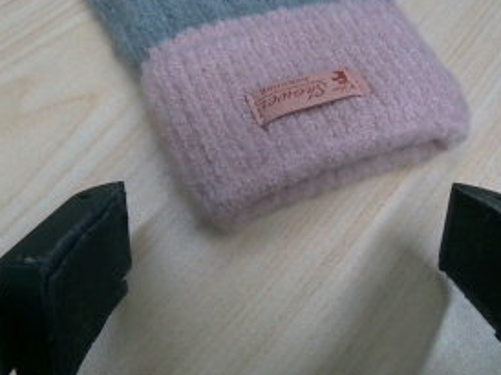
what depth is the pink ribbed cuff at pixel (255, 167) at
9.7 centimetres.
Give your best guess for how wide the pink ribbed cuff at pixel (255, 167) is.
8.0 centimetres.
